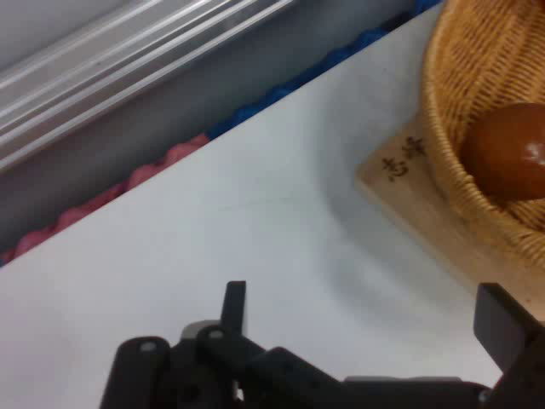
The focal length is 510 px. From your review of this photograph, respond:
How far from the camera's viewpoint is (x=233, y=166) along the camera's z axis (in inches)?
15.79

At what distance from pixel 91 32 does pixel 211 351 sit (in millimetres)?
446

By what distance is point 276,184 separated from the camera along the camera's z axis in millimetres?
395

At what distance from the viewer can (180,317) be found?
0.361 m

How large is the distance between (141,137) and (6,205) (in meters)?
0.179

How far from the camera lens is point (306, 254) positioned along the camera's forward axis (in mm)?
375

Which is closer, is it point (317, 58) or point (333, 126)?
point (333, 126)

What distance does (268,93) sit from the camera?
2.320 ft

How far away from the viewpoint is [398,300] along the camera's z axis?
36.2cm

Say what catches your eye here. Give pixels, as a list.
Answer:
- brown mushroom (508, 149)

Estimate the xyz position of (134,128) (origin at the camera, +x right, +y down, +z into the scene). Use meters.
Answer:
(-0.173, -0.095, 0.646)

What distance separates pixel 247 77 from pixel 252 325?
0.431 m

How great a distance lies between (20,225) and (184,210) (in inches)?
14.90

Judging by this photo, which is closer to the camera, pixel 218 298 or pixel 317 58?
pixel 218 298

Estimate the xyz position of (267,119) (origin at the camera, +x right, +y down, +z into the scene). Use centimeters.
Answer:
(-0.4, -6.8, 41.5)

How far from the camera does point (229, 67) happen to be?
0.662 metres

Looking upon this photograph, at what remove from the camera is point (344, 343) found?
352 mm
